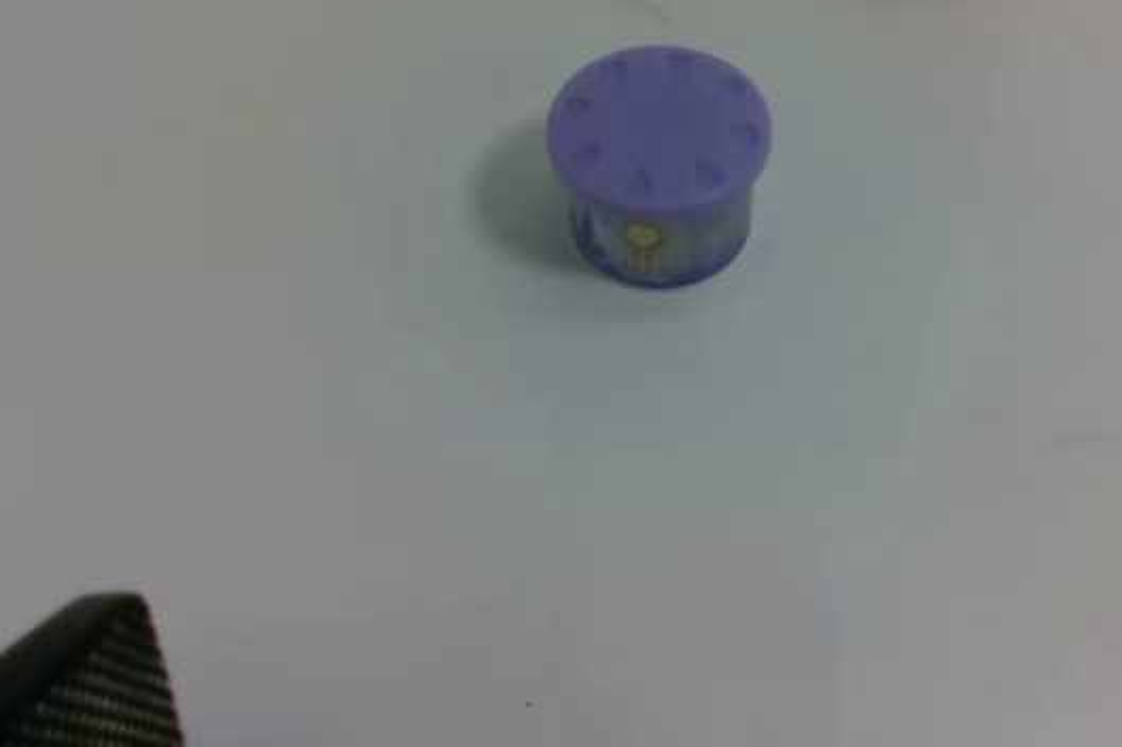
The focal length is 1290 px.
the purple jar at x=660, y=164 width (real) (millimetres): 64
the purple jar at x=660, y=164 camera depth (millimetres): 390
